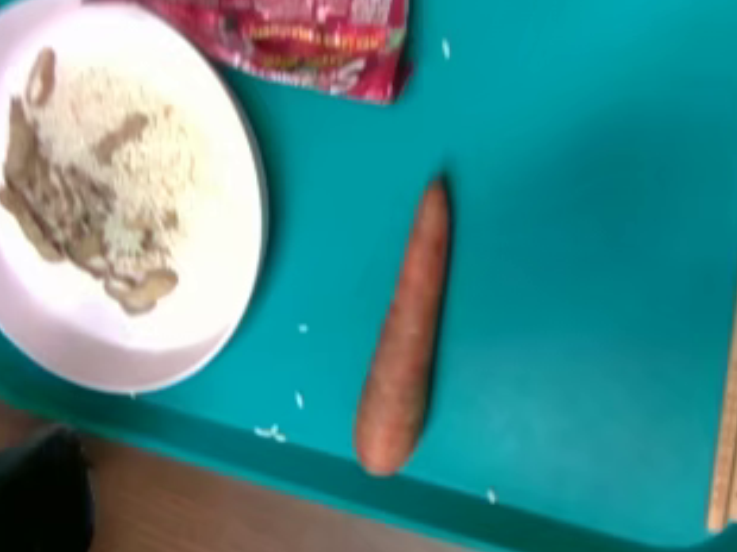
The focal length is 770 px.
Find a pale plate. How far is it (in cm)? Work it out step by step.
Pixel: (115, 353)
Opposite edges: (0, 9), (199, 367)
Apparent size = √((199 − 0)² + (367 − 9)²) = 410 px
Actual size ≈ 18.8 cm
Depth = focal length × actual size ÷ apparent size = 770 × 18.8 ÷ 410 = 35.3 cm
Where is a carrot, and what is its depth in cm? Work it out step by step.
Pixel: (395, 396)
Opposite edges: (373, 471), (450, 216)
Apparent size = √((450 − 373)² + (471 − 216)²) = 266 px
Actual size ≈ 11.3 cm
Depth = focal length × actual size ÷ apparent size = 770 × 11.3 ÷ 266 = 32.7 cm
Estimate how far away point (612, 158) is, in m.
0.294
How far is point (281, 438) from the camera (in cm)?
36.4
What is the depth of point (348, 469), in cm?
35.1
